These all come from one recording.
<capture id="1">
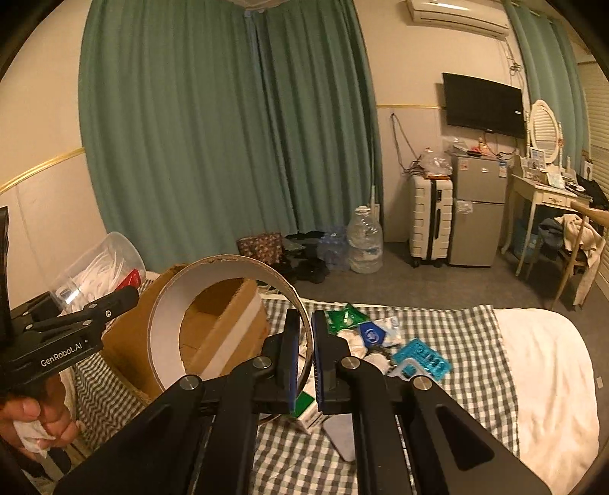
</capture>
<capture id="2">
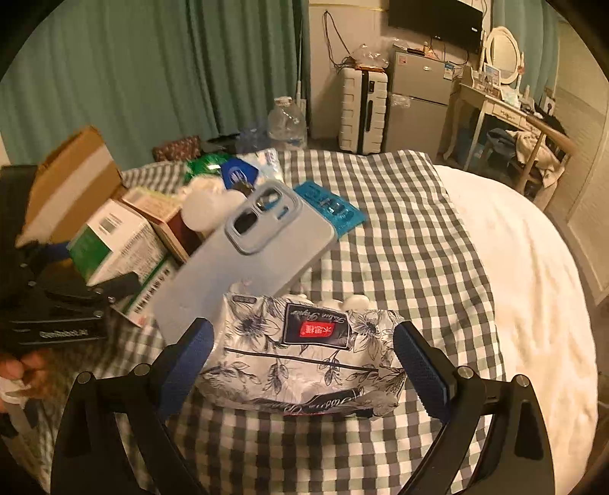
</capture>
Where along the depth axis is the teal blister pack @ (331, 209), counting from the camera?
24.0 centimetres
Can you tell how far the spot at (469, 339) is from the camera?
14.9 centimetres
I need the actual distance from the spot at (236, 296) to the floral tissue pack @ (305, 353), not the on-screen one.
5.2 centimetres
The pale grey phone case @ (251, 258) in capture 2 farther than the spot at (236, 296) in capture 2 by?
2.8 centimetres
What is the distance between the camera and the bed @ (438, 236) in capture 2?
22.3 centimetres
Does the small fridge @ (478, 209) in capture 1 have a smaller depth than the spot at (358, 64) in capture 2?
No
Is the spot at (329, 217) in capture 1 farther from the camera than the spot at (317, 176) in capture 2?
Yes
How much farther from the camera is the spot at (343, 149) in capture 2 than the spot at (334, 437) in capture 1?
117.2 centimetres
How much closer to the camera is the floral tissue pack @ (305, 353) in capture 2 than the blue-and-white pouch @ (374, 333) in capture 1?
26.7 centimetres
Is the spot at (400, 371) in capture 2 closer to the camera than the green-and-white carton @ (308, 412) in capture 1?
Yes
